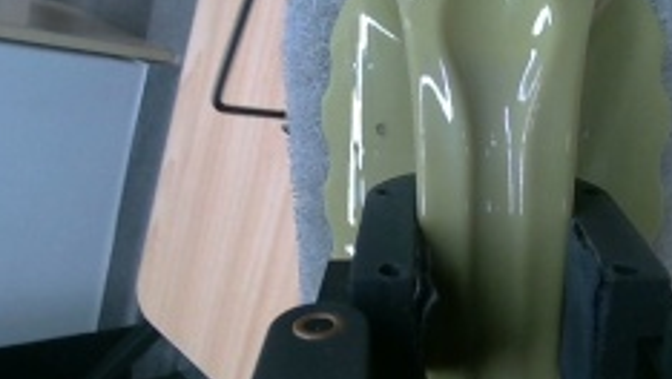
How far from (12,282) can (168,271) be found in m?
1.104

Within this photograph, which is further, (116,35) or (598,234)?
(116,35)

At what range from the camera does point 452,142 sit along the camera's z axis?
0.085 m

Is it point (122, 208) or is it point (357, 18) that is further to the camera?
point (122, 208)

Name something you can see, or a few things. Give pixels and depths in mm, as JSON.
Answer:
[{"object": "scrubber", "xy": [501, 122], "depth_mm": 84}]

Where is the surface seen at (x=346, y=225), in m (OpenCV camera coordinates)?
(0.002, 0.007, 0.120)

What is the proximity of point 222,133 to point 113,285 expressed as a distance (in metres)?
1.287

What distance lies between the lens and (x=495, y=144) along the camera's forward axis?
0.276 feet

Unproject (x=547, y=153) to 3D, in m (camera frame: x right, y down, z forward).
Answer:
(0.029, -0.005, 0.082)

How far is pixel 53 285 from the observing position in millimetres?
1516

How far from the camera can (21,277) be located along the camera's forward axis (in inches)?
57.36

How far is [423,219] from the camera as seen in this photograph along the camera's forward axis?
0.088 m

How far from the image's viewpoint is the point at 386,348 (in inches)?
3.01

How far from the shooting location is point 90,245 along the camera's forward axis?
1.544m

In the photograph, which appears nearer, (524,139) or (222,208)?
(524,139)

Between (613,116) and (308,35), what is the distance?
0.058 metres

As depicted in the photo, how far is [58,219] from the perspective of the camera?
1467mm

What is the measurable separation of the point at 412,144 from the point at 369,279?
0.098ft
